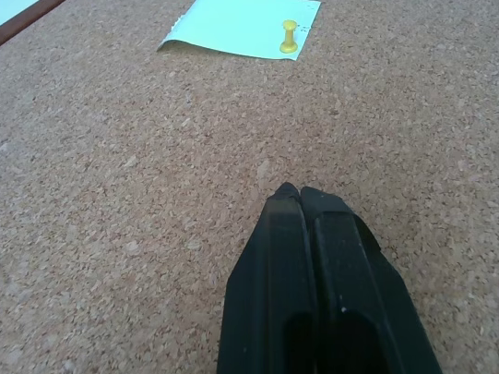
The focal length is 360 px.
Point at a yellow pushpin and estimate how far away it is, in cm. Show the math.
Position in the image: (289, 38)
Opposite edges: (288, 19), (288, 53)
Span in the image = 53 − 19 = 34 px
True span ≈ 1.4 cm
Distance = focal length × true span ÷ span in the image = 360 × 1.4 ÷ 34 = 14.8 cm
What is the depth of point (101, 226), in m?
0.113
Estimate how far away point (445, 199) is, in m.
0.103
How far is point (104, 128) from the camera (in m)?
0.144
